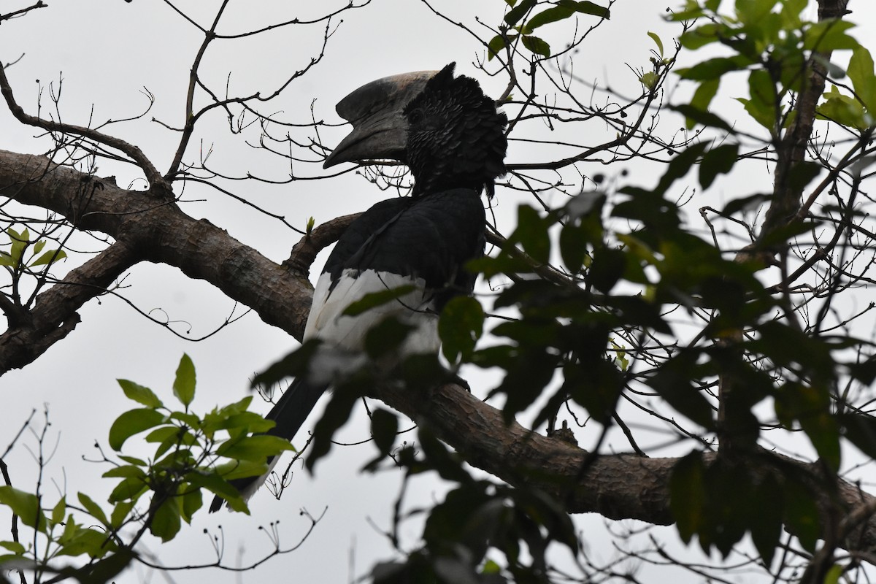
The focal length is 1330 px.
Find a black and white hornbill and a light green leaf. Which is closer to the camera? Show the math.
Black and white hornbill: pixel (403, 224), depth ≈ 201.1 cm
Light green leaf: pixel (254, 447), depth ≈ 142.2 cm
Depths: 142.2 < 201.1
Closer to the camera: light green leaf
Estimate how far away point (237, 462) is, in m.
1.44
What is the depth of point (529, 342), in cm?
108.4
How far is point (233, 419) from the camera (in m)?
1.41
